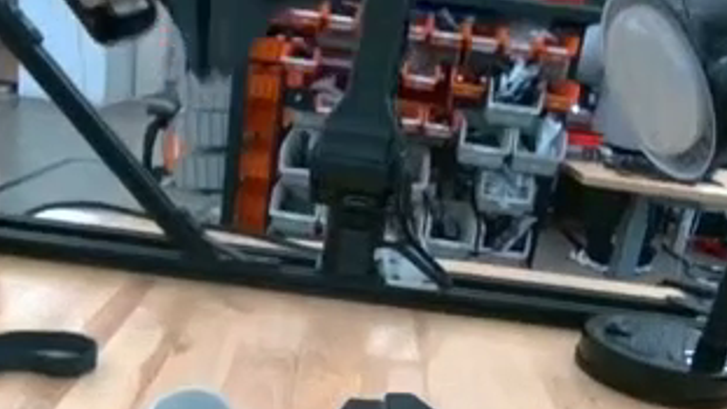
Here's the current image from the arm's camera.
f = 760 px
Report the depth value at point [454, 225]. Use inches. Point [454, 225] sits about 92.4 inches away.
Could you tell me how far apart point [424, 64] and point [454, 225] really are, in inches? 19.1 inches or so.
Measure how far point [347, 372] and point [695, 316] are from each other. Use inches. About 15.5 inches.
